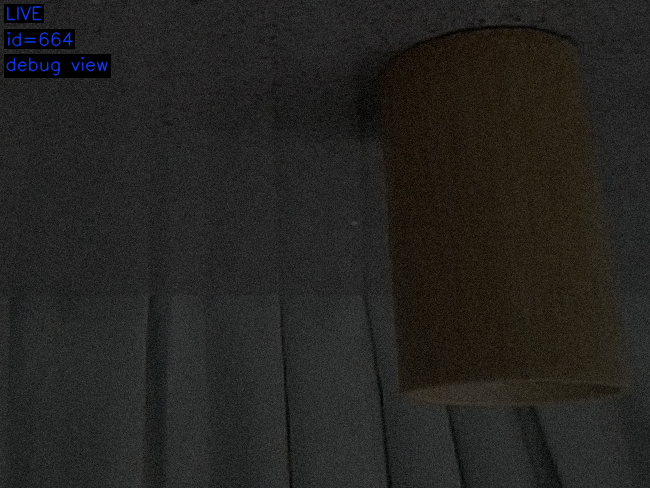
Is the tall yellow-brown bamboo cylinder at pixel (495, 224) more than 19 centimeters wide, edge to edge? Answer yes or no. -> no
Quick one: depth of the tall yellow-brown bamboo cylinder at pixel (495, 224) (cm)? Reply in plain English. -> Measured from the camera, the tall yellow-brown bamboo cylinder at pixel (495, 224) is 32.4 centimeters away.
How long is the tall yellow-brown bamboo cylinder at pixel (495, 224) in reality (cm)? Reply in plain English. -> Based on the photo, the length of the tall yellow-brown bamboo cylinder at pixel (495, 224) is estimated at 15.1 centimeters.
